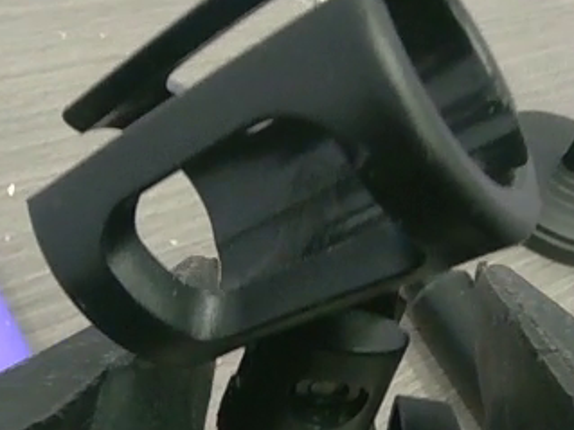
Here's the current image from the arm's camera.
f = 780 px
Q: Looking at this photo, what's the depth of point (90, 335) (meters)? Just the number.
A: 0.108
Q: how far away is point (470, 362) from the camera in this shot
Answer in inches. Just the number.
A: 12.5
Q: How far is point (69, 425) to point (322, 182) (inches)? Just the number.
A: 1.4
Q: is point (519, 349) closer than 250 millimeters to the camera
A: yes
